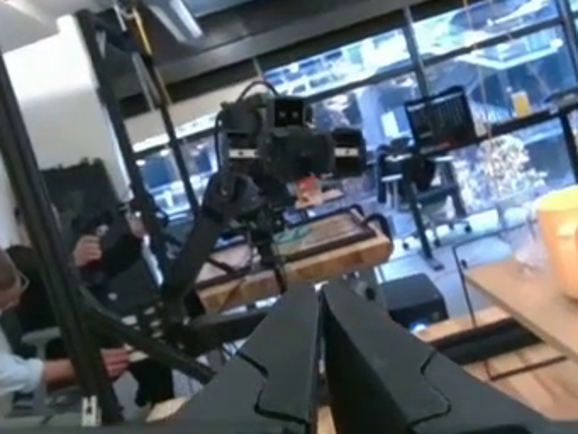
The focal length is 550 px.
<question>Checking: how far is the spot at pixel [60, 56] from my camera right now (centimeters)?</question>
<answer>377.0 centimeters</answer>
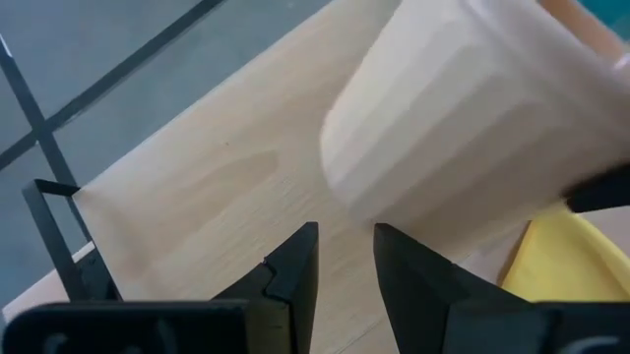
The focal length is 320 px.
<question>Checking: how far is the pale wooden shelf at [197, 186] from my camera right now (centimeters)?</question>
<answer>21.7 centimeters</answer>
